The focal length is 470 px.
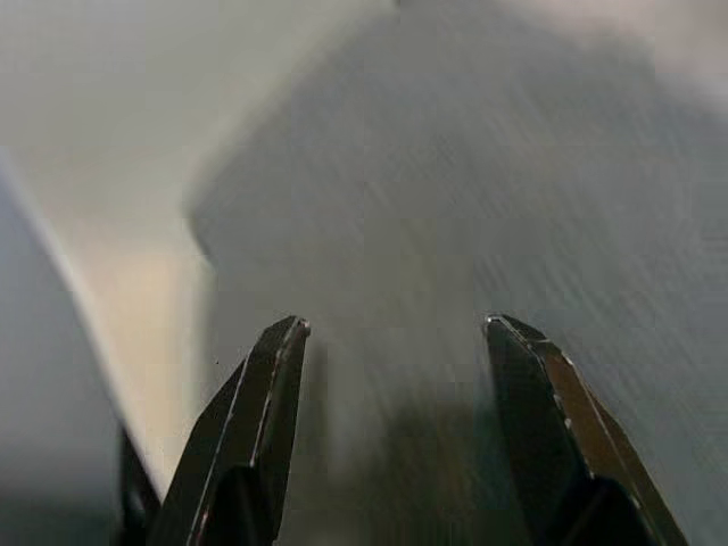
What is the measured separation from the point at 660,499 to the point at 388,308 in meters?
0.079

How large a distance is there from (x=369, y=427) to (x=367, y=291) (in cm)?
3.9

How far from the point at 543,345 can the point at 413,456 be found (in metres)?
0.044

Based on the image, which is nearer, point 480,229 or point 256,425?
point 256,425

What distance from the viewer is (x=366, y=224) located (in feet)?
0.486

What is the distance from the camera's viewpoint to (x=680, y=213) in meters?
0.112

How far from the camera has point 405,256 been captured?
136 millimetres

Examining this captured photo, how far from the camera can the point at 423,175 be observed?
142 millimetres

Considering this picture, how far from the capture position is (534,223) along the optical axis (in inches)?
4.72

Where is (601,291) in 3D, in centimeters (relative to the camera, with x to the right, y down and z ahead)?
(5.5, 0.5, 10.9)

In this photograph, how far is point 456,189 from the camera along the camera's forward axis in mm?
134

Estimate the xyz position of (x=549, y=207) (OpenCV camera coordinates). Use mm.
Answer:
(47, -17, 121)

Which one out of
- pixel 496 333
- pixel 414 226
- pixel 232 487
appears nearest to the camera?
pixel 232 487

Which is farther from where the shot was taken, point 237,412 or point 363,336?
point 363,336

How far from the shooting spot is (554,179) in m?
0.125

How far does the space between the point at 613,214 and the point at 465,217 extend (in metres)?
0.037

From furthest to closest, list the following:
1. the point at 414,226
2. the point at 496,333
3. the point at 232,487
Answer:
the point at 414,226 > the point at 496,333 > the point at 232,487

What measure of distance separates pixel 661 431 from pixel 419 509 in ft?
0.181

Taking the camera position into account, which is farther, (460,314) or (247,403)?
(460,314)

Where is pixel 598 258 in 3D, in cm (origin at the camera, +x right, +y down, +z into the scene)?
(5.6, -0.3, 11.2)

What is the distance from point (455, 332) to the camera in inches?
4.71

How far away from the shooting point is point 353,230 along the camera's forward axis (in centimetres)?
15.0

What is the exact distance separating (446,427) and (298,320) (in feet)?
0.144
